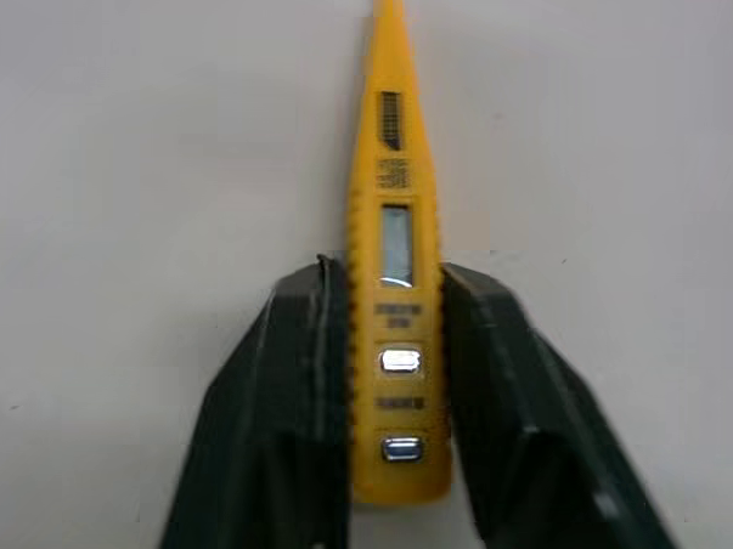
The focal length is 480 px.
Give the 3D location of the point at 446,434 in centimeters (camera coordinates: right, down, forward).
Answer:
(1.3, 2.7, 8.0)

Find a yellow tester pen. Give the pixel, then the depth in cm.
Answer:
(395, 282), 8.6 cm

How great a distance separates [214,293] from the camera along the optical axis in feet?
0.31

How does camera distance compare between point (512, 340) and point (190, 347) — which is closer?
point (512, 340)

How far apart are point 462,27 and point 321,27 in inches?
1.28

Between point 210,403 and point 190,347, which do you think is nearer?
point 210,403

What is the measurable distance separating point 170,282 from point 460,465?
0.213 ft

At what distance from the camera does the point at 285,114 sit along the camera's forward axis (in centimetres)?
10.4

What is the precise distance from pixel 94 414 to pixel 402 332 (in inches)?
2.35

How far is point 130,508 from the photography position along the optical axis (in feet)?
0.27

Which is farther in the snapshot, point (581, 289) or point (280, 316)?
point (581, 289)

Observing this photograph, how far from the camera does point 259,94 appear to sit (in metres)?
0.11

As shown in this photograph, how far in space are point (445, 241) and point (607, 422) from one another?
0.04 meters

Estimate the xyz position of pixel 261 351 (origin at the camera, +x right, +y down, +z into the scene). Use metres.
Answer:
(-0.014, 0.010, 0.065)

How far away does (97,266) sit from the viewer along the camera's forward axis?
0.327 feet

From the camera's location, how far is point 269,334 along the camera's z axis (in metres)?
0.07

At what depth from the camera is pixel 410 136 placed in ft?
0.32

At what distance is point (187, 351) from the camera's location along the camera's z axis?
9.1cm
